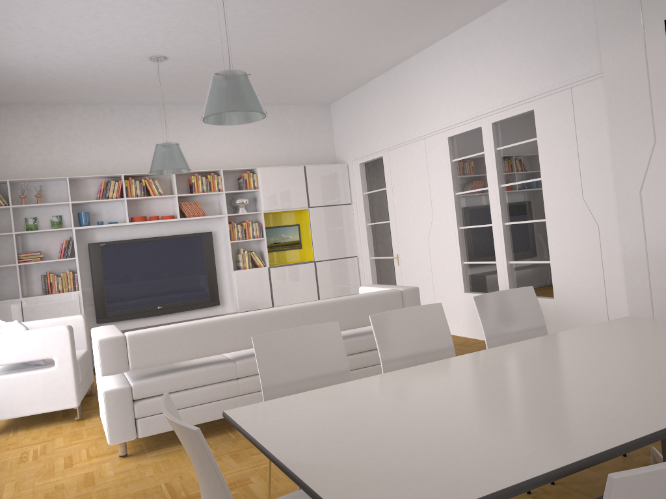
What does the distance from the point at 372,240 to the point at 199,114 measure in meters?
3.18

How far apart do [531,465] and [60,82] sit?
22.5 ft

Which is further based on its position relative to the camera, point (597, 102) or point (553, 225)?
point (553, 225)

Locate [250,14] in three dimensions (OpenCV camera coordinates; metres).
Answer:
(-0.77, -2.07, 5.36)

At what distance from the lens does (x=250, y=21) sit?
18.1ft

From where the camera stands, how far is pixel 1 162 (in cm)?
736

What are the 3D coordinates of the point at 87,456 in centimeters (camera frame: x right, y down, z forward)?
(-175, 156, 410)

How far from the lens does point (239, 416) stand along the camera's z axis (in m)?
2.22

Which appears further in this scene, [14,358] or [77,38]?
[77,38]

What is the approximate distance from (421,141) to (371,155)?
4.14 ft

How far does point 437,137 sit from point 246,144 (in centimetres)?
316

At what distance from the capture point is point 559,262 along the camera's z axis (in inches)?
215

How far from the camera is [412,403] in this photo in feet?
7.03

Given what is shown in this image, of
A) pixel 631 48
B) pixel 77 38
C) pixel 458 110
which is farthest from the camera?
pixel 458 110

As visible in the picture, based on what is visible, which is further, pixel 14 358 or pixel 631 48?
pixel 14 358

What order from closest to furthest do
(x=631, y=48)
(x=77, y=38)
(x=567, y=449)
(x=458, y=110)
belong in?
(x=567, y=449), (x=631, y=48), (x=77, y=38), (x=458, y=110)

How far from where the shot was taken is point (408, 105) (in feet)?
24.4

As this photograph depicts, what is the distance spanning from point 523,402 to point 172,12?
454cm

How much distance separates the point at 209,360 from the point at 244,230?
411cm

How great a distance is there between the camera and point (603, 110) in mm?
4862

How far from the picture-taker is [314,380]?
114 inches

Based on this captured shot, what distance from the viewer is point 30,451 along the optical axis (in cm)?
434

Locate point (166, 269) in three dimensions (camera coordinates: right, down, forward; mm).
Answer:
(-2320, 453, 8018)
